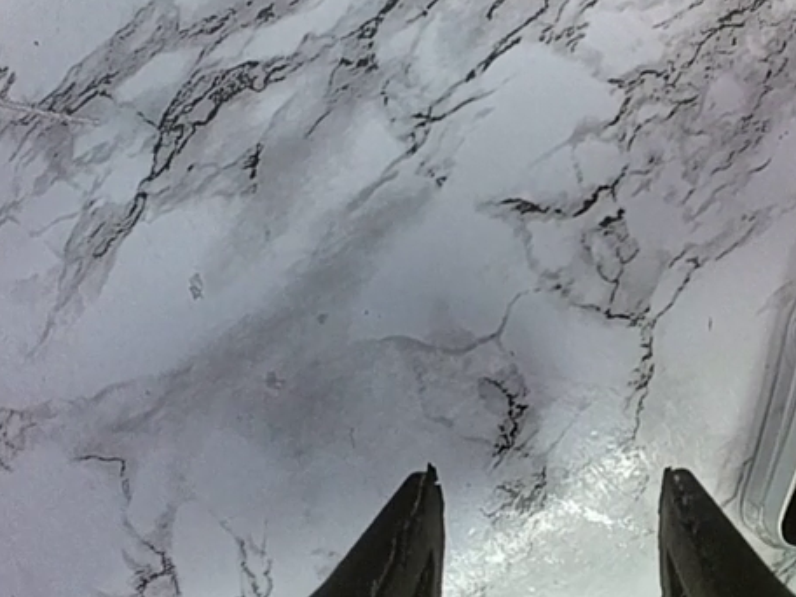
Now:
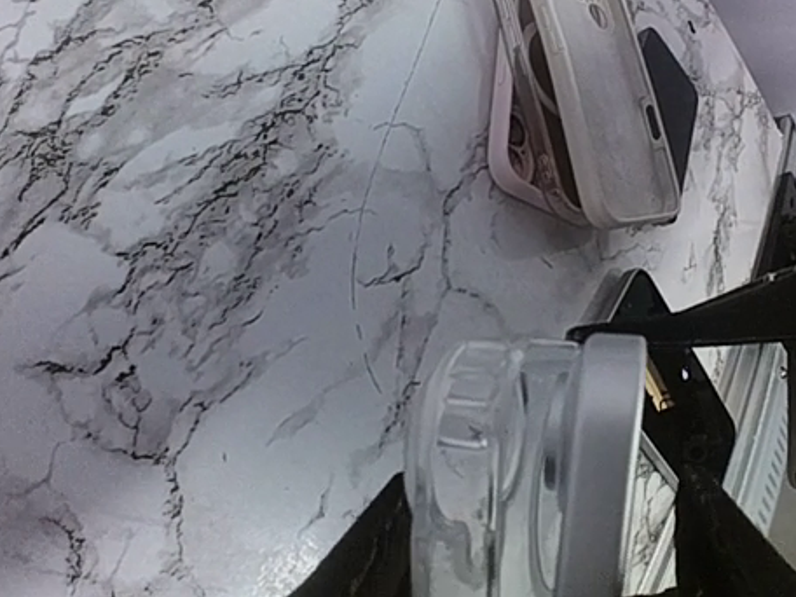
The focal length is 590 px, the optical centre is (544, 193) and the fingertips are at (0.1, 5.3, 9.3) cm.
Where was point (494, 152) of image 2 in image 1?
out of view
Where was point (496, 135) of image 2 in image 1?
out of view
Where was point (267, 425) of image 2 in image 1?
[761, 291]
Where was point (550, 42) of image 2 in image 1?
out of view
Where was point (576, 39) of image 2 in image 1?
out of view
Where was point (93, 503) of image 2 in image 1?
[547, 365]
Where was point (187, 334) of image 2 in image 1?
[687, 177]
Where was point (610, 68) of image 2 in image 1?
out of view
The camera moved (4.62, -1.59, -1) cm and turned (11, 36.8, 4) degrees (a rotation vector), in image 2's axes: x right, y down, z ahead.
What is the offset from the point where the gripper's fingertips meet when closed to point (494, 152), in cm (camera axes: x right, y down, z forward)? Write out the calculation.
Match in image 1: out of view, so can't triangulate
Depth ≈ 25.4 cm
Right of the camera = (x - centre x) * depth / focal length = (494 - 544) * 25.4 / 590 = -2.2 cm
Down from the camera = (y - centre y) * depth / focal length = (152 - 193) * 25.4 / 590 = -1.8 cm
From the fingertips = (right, down, depth) - fingertips = (-2.2, -1.8, 25.4) - (0.1, 5.3, 9.3) = (-2.3, -7.1, 16.1) cm
Would closing now pinch that exact spot? no
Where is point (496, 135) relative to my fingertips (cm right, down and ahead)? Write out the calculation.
Match in image 1: out of view, so can't triangulate
Depth ≈ 25.7 cm
Right of the camera = (x - centre x) * depth / focal length = (496 - 544) * 25.7 / 590 = -2.1 cm
Down from the camera = (y - centre y) * depth / focal length = (135 - 193) * 25.7 / 590 = -2.5 cm
From the fingertips = (right, down, depth) - fingertips = (-2.1, -2.5, 25.7) - (0.1, 5.3, 9.3) = (-2.2, -7.8, 16.4) cm
Would closing now pinch that exact spot? no
